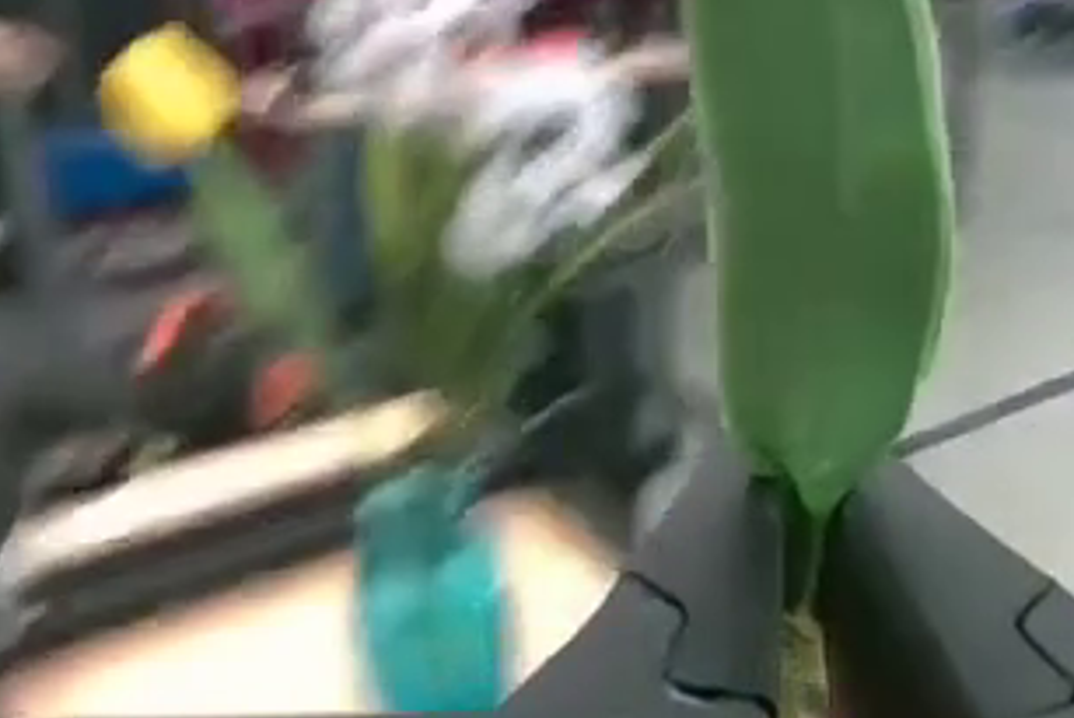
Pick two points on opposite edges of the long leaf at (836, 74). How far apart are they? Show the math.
Real span ~ 1.7 cm
Edges: (693, 89), (934, 65)
Span in pixels = sqrt((934 - 693)**2 + (89 - 65)**2) = 242 px
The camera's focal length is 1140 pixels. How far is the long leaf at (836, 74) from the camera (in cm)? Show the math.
Distance = focal length * real span / span in pixels = 1140 * 1.7 / 242 = 8.0 cm
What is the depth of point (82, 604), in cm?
60.6
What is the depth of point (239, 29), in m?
3.73
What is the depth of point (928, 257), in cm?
8.3
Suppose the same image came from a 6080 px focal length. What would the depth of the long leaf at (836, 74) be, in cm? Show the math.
Distance = focal length * real span / span in pixels = 6080 * 1.7 / 242 = 42.7 cm
